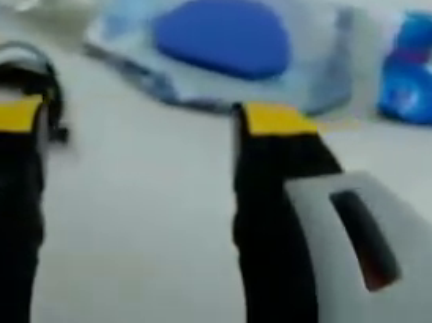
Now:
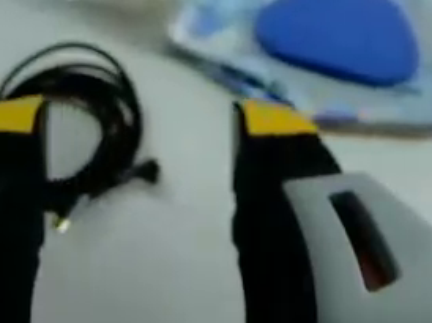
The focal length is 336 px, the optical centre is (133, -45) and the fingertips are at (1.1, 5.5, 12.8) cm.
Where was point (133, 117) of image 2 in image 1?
[55, 97]
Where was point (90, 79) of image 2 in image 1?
[27, 72]
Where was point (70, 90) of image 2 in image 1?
[11, 79]
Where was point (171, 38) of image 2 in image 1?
[86, 40]
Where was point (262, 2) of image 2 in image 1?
[161, 12]
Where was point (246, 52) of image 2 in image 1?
[144, 51]
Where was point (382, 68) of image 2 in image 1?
[256, 65]
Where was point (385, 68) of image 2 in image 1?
[259, 65]
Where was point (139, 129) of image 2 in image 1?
[60, 106]
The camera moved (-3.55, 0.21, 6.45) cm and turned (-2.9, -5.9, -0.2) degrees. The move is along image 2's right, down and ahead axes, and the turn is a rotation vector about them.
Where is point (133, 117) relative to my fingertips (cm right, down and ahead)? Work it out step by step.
In image 1: (55, 97)
Lens distortion: too large to triangulate
Depth by eye ≈ 17.2 cm
Right of the camera ≈ 0.0 cm
Down from the camera ≈ 9.0 cm
Offset = (right, down, depth) - fingertips = (0.0, 9.0, 17.2) - (1.1, 5.5, 12.8) = (-1.1, 3.5, 4.4) cm
Between the fingers? no
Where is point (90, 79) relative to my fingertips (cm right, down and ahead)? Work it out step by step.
In image 1: (27, 72)
Lens distortion: too large to triangulate
Depth by eye ≈ 21.0 cm
Right of the camera ≈ -2.8 cm
Down from the camera ≈ 8.2 cm
Offset = (right, down, depth) - fingertips = (-2.8, 8.2, 21.0) - (1.1, 5.5, 12.8) = (-3.9, 2.7, 8.2) cm
Between the fingers? no
